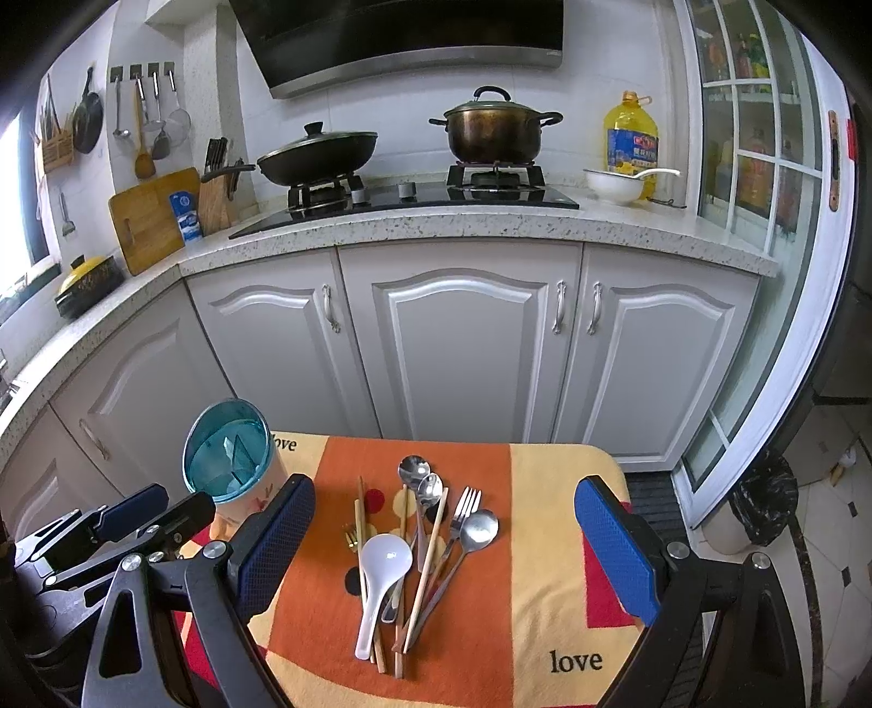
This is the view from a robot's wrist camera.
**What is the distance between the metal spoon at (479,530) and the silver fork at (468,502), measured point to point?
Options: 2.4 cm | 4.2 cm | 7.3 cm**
4.2 cm

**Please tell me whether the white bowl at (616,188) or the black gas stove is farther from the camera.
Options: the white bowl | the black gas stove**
the black gas stove

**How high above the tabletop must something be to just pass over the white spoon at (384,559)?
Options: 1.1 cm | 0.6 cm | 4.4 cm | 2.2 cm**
2.2 cm

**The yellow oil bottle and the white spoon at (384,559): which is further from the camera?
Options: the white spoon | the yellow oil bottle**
the yellow oil bottle

